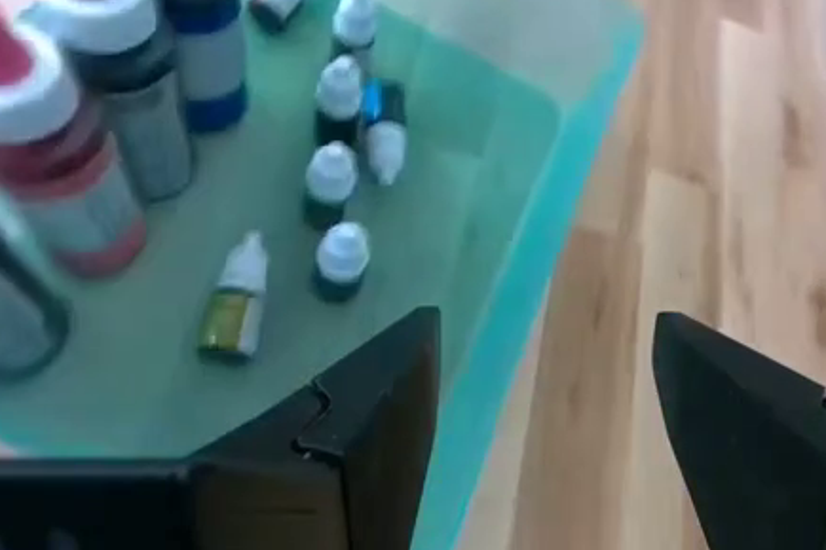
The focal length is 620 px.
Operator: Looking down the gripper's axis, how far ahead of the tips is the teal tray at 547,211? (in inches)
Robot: About 7.3in along the axis.
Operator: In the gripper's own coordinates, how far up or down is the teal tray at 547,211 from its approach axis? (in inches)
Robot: Move the gripper 1.3in down.
